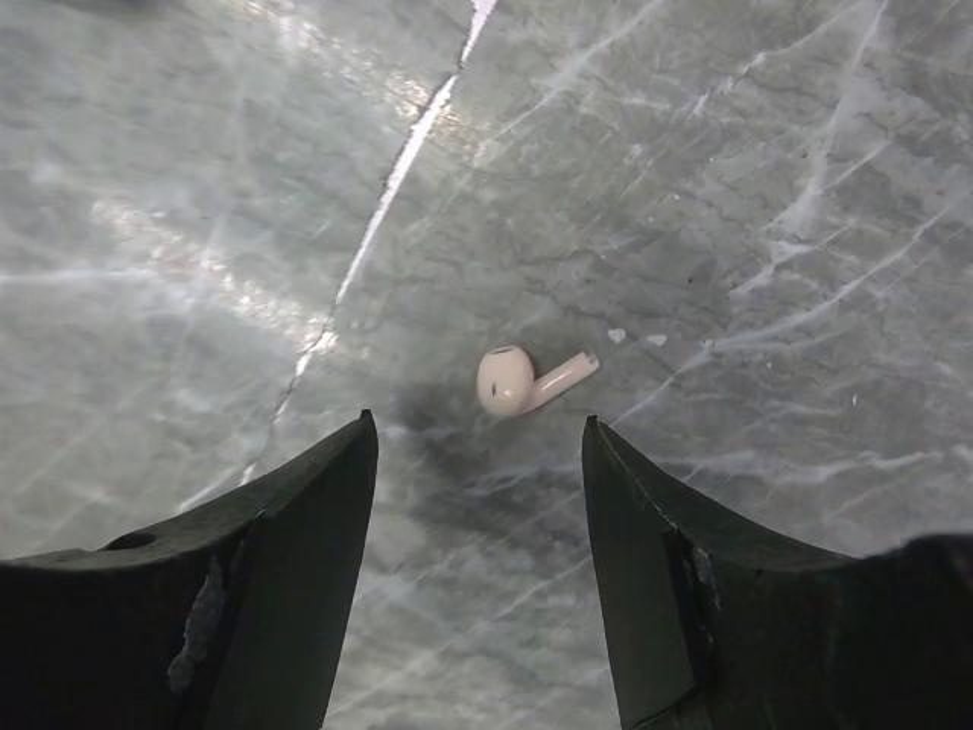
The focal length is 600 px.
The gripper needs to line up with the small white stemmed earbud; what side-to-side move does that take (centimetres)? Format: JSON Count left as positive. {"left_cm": -0.8}
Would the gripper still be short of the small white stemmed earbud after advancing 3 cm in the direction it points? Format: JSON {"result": false}
